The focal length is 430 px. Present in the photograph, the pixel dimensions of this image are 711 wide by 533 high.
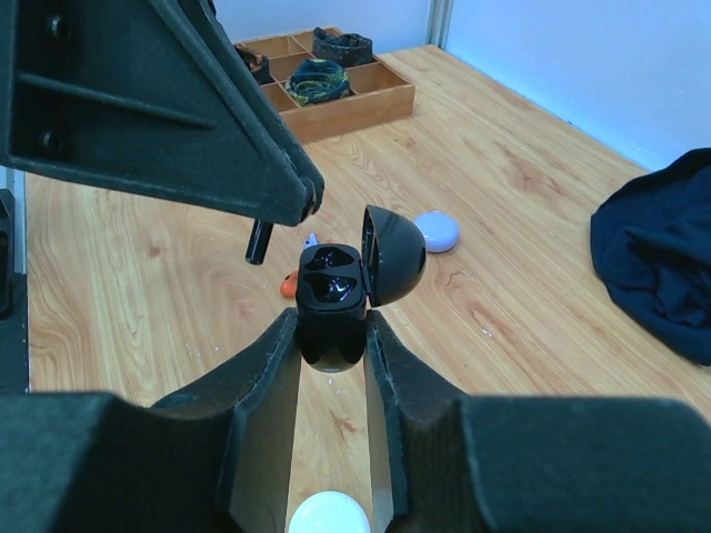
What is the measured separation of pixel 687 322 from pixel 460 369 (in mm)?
200

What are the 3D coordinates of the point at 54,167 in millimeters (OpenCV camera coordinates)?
(-81, -26, 117)

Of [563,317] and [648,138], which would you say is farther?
[648,138]

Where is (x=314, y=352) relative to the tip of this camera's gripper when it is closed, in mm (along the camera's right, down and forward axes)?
(-4, 6, -25)

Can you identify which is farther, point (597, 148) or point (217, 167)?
point (597, 148)

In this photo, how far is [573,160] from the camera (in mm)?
569

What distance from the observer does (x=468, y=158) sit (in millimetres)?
566

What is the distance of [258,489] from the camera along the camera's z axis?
0.075 metres

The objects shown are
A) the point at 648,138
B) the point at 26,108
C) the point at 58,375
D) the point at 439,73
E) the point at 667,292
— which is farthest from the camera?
the point at 439,73

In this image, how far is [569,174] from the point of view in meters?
0.546

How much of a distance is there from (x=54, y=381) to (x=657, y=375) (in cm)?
48.3

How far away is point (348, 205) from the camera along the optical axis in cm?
49.3

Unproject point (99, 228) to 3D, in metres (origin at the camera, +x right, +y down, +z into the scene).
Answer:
(-0.271, -0.038, 0.459)

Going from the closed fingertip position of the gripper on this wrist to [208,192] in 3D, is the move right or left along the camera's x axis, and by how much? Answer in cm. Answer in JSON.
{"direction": "left", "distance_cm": 3.6}

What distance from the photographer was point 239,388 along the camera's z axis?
8.2 cm

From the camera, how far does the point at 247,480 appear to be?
67 millimetres

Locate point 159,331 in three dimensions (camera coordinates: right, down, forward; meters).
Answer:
(-0.166, 0.058, 0.370)

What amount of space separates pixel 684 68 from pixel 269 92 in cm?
51.6

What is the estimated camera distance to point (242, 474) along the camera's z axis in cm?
6.4

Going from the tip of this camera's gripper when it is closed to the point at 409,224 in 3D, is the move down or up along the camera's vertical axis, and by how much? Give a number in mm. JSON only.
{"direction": "up", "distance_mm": 31}

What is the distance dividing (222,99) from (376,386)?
0.290 ft

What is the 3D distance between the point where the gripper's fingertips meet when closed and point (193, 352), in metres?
0.248

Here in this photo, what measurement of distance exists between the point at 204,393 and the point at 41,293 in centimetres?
41.1

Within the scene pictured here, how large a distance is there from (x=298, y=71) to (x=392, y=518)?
0.623 m

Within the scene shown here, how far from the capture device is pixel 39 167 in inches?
4.54

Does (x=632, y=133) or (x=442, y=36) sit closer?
(x=632, y=133)

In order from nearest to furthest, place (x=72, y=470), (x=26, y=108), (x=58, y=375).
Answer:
(x=72, y=470)
(x=26, y=108)
(x=58, y=375)
